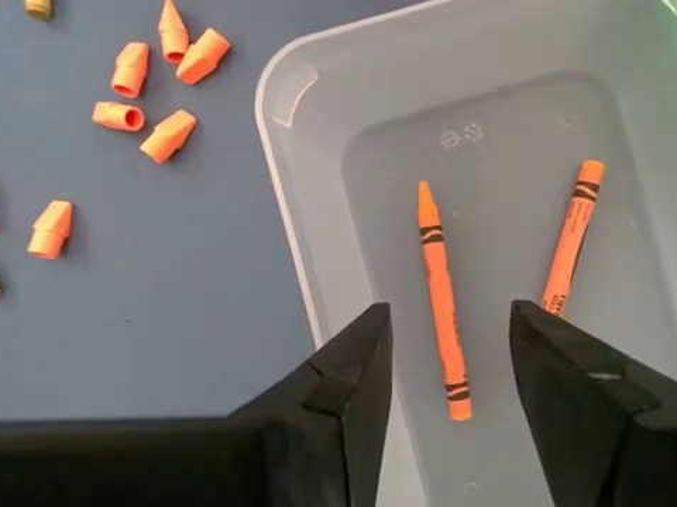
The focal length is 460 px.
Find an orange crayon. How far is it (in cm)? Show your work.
Location: (428, 211)
Opposite edges: (422, 182), (462, 420)
Size in the image = √((462 - 422)² + (420 - 182)²) = 241 px
Physical size ≈ 9.4 cm
Distance from the camera = focal length · physical size / size in the image = 460 · 9.4 / 241 = 17.9 cm
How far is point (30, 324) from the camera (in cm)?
19.9
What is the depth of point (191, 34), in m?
0.20
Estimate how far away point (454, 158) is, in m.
0.18
